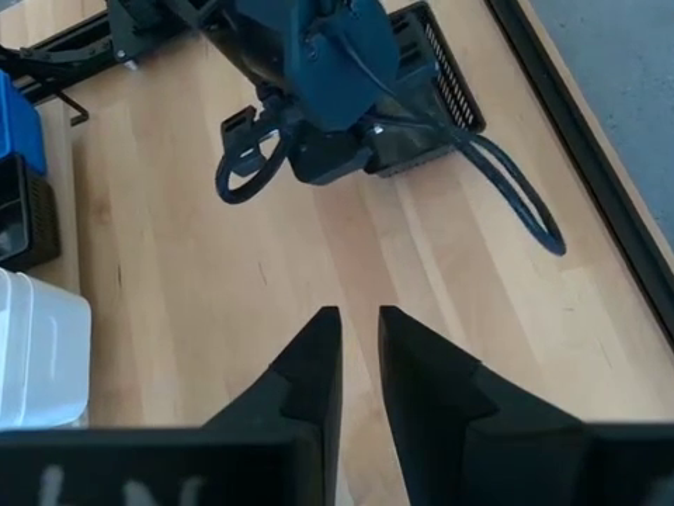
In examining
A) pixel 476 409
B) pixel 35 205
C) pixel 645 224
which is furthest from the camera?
pixel 35 205

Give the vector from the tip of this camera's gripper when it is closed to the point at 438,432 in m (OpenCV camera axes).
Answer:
(0.011, 0.008, -0.042)

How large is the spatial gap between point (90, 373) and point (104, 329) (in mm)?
48

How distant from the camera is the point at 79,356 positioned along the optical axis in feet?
1.374

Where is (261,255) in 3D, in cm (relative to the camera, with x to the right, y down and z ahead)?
(-7.8, 0.2, 46.8)

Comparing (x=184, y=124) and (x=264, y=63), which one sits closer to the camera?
(x=264, y=63)

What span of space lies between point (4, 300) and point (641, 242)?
0.514 metres

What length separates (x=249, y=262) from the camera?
469 millimetres

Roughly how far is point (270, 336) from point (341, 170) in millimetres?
200

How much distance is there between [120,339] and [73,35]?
41.9 centimetres

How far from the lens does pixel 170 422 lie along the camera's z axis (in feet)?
1.451

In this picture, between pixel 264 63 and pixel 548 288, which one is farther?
pixel 548 288

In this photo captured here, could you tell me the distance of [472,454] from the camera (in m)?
0.058

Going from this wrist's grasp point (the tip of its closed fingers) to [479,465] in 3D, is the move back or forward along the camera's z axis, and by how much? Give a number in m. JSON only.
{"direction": "back", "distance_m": 0.053}

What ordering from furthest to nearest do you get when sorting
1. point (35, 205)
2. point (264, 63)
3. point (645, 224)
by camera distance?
point (35, 205) > point (645, 224) > point (264, 63)

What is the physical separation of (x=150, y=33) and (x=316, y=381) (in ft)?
2.004

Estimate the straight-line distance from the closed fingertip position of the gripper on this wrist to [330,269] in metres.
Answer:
0.339

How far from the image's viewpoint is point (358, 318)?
0.429m

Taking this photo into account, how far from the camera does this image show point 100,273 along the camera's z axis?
50.6 cm

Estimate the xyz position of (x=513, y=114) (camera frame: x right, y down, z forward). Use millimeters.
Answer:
(169, -133, 447)

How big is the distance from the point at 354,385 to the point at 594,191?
10.57 inches

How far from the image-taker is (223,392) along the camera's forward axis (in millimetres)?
438

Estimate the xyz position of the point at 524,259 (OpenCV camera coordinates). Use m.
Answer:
(0.164, 0.006, 0.410)

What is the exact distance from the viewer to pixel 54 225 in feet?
1.549

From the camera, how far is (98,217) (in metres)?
0.527

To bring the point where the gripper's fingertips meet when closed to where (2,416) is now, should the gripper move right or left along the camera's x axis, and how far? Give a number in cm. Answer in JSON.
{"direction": "left", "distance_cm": 25.6}
